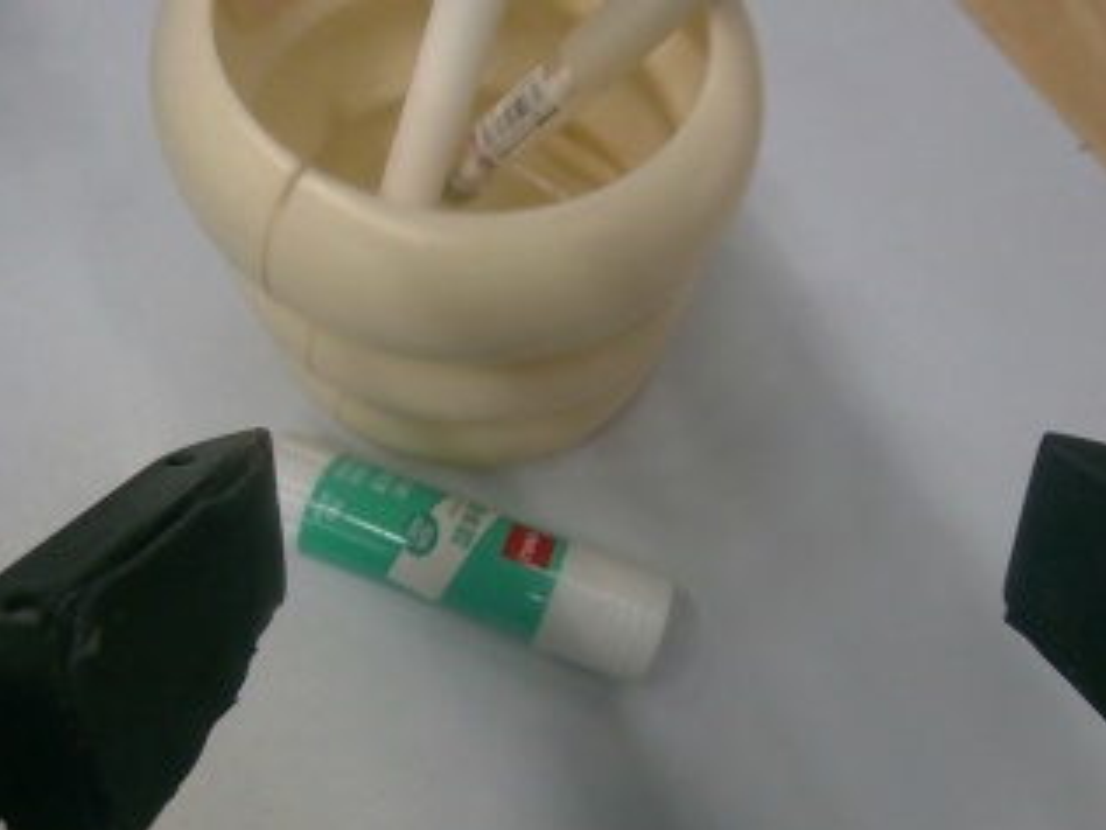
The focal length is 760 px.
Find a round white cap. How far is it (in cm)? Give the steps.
Position in the image: (607, 618)
Endpoints: (554, 595), (659, 635)
Size in the image = √((659 - 554)² + (635 - 595)²) = 112 px
True size ≈ 2.4 cm
Depth = focal length · true size / size in the image = 760 · 2.4 / 112 = 16.3 cm
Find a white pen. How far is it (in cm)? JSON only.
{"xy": [519, 120], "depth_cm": 14.4}
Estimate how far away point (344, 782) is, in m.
0.17
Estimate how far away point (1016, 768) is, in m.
0.18
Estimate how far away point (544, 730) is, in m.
0.18
